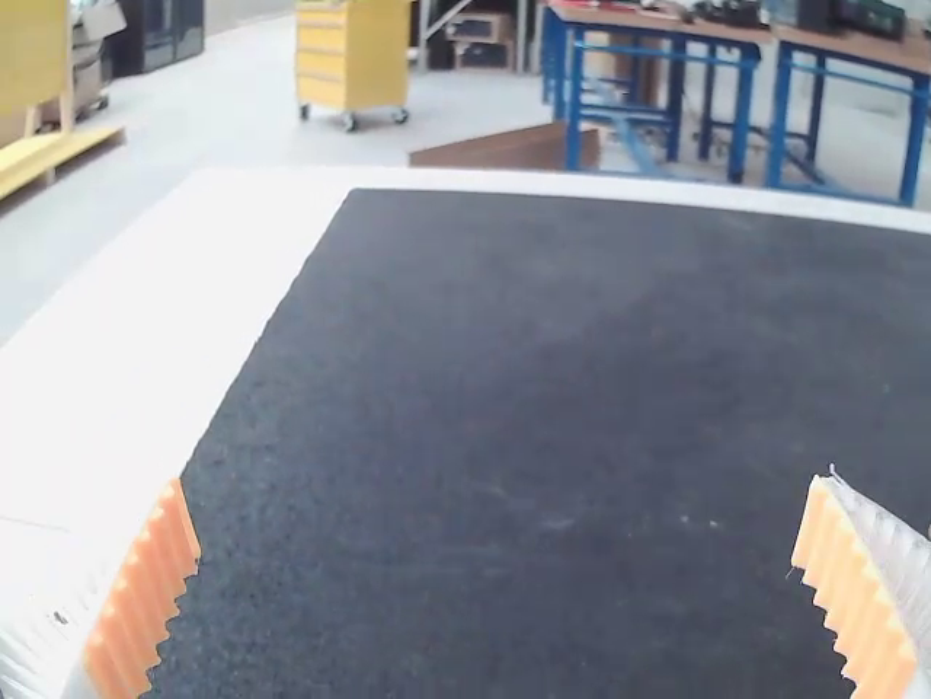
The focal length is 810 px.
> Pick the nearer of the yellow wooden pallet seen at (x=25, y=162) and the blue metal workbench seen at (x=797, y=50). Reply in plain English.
Checking the yellow wooden pallet seen at (x=25, y=162) against the blue metal workbench seen at (x=797, y=50), the one with less depth is the blue metal workbench.
